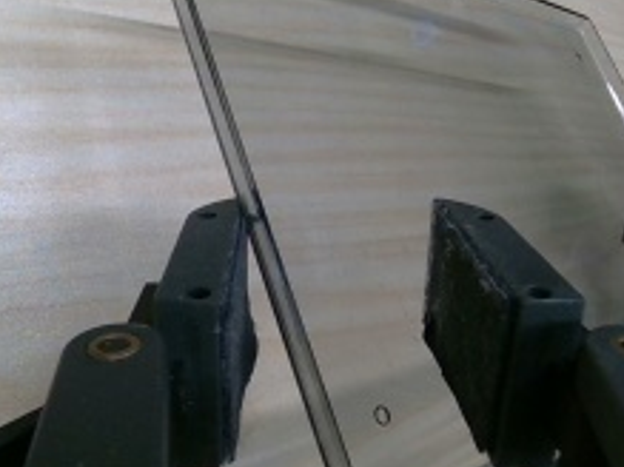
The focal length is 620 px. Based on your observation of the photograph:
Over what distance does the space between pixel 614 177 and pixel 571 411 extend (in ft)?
0.787

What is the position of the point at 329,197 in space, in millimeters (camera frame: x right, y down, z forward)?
(4, -9, 159)

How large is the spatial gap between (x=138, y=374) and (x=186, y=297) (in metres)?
0.012

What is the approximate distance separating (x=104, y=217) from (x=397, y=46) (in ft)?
0.404

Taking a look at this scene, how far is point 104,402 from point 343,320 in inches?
3.45

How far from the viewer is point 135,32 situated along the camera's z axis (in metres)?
0.140

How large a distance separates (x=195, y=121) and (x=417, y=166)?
0.075 m

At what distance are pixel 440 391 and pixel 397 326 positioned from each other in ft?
0.065

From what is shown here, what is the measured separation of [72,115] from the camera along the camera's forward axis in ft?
0.404

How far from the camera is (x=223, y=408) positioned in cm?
7.6

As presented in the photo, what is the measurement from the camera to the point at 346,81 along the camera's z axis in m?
0.181

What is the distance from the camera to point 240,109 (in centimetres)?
15.1

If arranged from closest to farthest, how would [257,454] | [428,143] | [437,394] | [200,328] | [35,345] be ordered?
[200,328] < [35,345] < [257,454] < [437,394] < [428,143]

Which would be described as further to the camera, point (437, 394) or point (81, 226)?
point (437, 394)

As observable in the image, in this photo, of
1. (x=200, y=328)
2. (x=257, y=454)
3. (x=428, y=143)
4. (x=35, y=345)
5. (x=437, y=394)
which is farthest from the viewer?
(x=428, y=143)

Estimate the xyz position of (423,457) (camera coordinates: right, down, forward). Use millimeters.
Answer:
(25, 51, 141)

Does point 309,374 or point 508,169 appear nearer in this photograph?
point 309,374

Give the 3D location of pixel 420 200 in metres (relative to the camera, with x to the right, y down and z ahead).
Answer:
(0.032, -0.010, 0.184)

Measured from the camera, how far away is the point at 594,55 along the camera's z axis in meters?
0.324

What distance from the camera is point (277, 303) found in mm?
131

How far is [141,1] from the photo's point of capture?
14.4 centimetres

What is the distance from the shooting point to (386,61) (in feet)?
0.647

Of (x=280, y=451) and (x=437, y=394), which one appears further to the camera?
(x=437, y=394)
